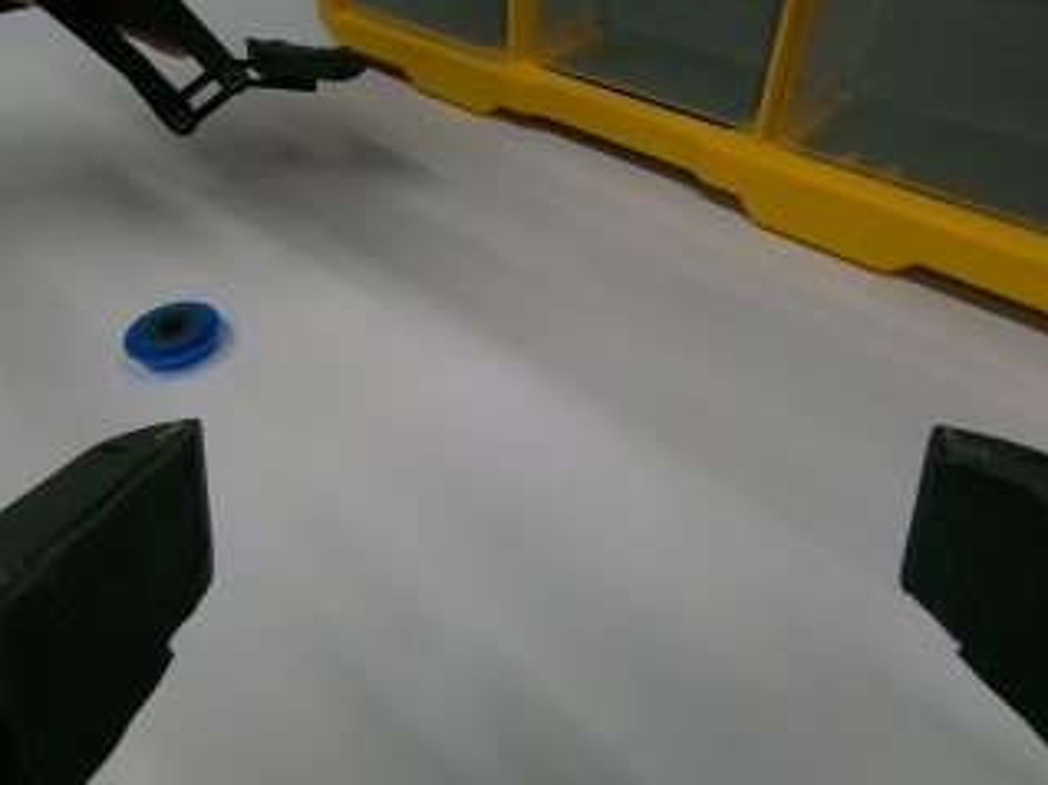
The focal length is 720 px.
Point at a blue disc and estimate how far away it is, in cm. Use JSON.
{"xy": [173, 334], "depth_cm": 22.0}
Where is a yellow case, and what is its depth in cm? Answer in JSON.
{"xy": [842, 209], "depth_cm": 23.8}
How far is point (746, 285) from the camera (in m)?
0.239
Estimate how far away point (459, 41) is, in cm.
33.3
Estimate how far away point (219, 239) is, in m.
0.268
